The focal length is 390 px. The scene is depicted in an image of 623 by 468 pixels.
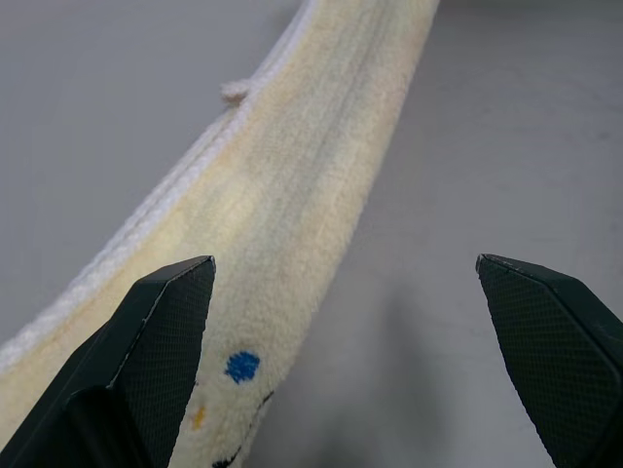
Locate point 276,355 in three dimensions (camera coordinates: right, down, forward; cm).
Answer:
(-1.2, 4.2, 13.6)

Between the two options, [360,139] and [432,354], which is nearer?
[432,354]

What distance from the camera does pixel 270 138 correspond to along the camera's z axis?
18.1cm

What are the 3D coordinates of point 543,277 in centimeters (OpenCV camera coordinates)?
(4.8, 0.9, 7.8)

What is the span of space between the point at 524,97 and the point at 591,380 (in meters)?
0.186

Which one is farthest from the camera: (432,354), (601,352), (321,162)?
(321,162)

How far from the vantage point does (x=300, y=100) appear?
7.75 inches

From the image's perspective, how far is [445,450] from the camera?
11.4 centimetres

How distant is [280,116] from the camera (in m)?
0.191

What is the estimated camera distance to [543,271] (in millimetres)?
83

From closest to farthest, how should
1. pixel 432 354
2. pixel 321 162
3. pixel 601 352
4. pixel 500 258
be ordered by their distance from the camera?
pixel 601 352, pixel 500 258, pixel 432 354, pixel 321 162

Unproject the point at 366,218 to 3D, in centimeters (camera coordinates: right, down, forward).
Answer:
(2.4, -0.7, 17.0)

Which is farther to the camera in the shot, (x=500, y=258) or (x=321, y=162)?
(x=321, y=162)

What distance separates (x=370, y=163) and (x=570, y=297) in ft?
0.398

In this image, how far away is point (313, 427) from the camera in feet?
0.405

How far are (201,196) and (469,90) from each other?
159mm

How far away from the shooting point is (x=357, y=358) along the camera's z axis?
135 mm

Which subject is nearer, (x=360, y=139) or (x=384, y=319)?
(x=384, y=319)

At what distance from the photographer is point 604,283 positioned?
0.450 feet

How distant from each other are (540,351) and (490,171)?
12.0 cm

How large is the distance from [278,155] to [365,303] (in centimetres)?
7.7

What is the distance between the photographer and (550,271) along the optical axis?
0.082 m

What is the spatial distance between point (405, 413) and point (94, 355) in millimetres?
97
